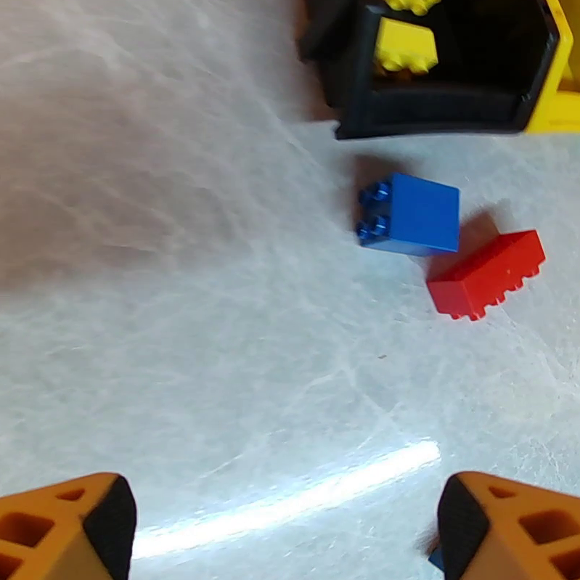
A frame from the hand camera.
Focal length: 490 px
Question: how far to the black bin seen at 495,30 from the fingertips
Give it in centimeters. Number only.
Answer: 26.0

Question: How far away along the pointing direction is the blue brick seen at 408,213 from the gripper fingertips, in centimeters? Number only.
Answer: 13.7

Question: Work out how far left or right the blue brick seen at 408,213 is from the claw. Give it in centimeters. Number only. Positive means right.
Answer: +7.1

